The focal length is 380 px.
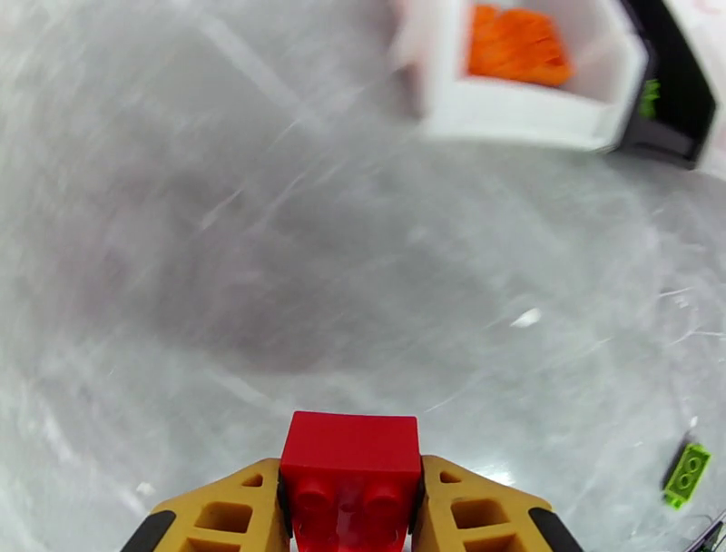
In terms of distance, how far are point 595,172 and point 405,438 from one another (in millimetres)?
215

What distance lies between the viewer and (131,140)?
6.22 inches

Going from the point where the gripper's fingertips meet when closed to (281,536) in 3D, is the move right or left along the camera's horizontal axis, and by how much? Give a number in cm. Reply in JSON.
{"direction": "left", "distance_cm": 1.8}

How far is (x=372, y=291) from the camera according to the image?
0.570 feet

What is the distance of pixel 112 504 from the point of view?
5.88 inches

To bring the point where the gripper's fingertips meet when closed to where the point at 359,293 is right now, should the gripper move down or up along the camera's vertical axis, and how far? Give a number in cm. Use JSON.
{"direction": "up", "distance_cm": 4.6}

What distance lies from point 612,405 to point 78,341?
317mm

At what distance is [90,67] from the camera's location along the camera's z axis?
15.3 cm

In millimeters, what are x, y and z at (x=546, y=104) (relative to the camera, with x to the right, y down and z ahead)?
(93, -87, 146)

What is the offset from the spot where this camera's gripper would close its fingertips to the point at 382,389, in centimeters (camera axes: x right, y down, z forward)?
(1.2, -0.1, 8.3)

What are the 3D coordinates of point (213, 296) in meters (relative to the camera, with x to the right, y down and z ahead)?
(-0.063, 0.004, 0.163)

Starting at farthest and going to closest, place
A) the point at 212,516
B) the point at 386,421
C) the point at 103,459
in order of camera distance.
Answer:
1. the point at 103,459
2. the point at 386,421
3. the point at 212,516

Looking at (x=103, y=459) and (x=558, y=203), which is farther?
(x=558, y=203)

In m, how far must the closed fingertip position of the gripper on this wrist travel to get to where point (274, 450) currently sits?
0.089

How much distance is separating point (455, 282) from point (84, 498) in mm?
241

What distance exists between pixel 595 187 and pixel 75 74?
33.5 centimetres

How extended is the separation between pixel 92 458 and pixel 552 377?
25.9 centimetres

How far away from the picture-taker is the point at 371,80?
0.580ft

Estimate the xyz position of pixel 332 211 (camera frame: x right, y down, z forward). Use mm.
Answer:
(-9, -35, 172)

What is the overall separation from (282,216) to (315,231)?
1.6 centimetres

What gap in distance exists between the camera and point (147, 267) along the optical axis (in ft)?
0.521

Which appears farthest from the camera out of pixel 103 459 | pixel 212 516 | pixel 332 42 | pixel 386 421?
pixel 332 42

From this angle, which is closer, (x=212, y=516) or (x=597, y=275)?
(x=212, y=516)

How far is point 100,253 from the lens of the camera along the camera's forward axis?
15.5 cm

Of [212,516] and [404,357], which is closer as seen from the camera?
[212,516]

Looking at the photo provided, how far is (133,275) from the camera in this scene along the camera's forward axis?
15.8 centimetres

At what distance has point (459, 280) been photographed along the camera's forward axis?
0.180m
